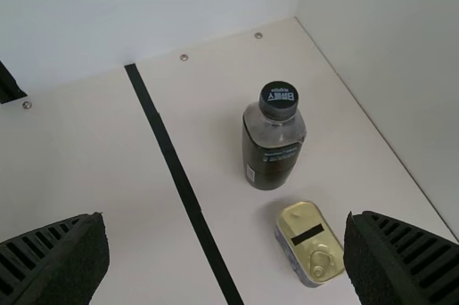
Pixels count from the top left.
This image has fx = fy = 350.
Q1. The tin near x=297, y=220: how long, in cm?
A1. 10 cm

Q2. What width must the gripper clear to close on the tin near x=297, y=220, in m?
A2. 0.06 m

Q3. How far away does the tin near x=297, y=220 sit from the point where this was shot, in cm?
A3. 43 cm

